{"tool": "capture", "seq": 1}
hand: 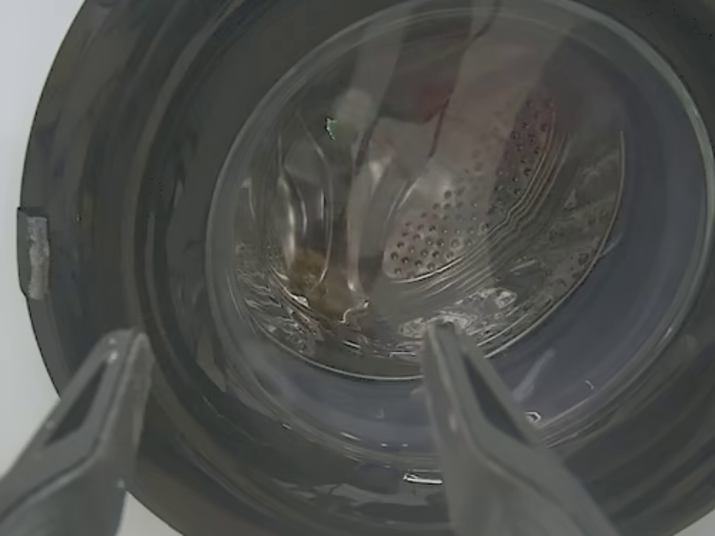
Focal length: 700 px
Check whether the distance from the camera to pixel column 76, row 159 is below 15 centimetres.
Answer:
No.
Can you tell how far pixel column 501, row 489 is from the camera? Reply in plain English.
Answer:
Its depth is about 7.4 centimetres.
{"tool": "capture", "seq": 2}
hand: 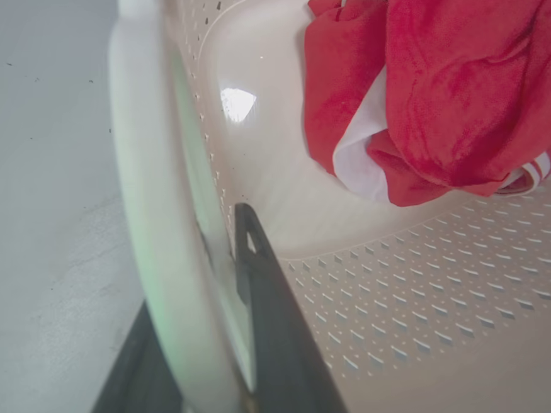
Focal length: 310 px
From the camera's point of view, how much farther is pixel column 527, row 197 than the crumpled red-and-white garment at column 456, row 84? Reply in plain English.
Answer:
About 7.4 centimetres.
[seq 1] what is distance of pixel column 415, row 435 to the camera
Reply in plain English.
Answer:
Maybe 49.7 centimetres.
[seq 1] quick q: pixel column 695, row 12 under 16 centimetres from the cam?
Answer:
No.
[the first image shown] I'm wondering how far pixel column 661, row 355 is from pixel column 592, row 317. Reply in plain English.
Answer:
Best guess: 4.9 centimetres.
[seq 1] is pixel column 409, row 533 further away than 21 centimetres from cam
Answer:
Yes.
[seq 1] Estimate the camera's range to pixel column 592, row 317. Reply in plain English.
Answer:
48.8 centimetres.
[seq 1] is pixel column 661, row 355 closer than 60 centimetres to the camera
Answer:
Yes.
